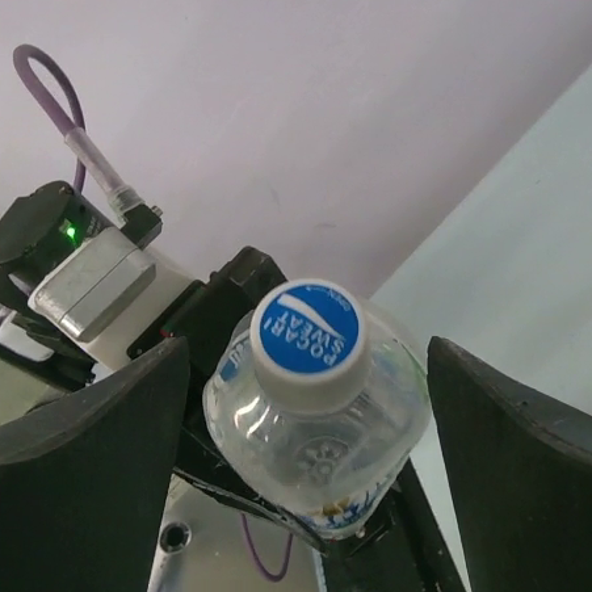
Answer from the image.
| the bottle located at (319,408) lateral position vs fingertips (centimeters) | 0.3 right |
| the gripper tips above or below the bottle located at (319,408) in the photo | above |
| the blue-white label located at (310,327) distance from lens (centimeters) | 13.6 |
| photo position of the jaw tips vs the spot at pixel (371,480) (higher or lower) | higher |
